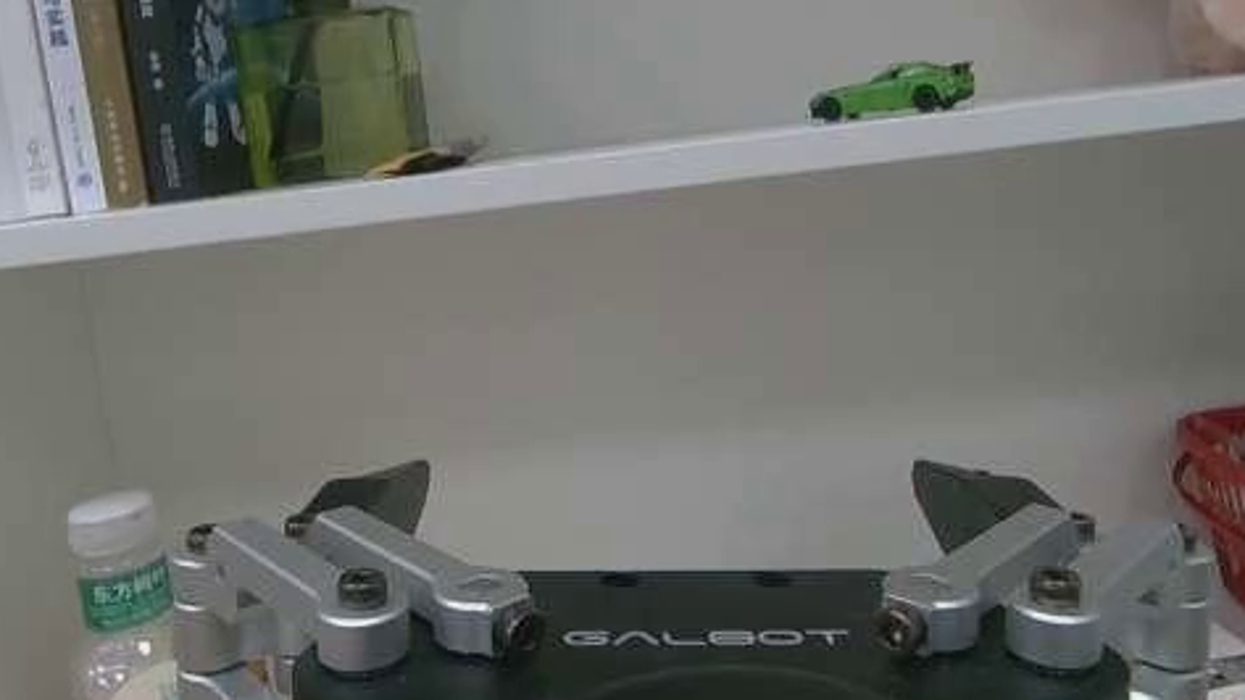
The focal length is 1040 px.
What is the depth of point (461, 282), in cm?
69.4
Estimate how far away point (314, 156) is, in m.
0.560
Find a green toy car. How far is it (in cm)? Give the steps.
Position in the image: (912, 85)
Endpoints: (815, 98), (975, 81)
Size in pixels = √((975 - 815)² + (98 - 81)²) = 161 px
True size ≈ 7.8 cm
Distance from the camera = focal length × true size / size in pixels = 1040 × 7.8 / 161 = 50.4 cm
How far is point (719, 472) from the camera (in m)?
0.712
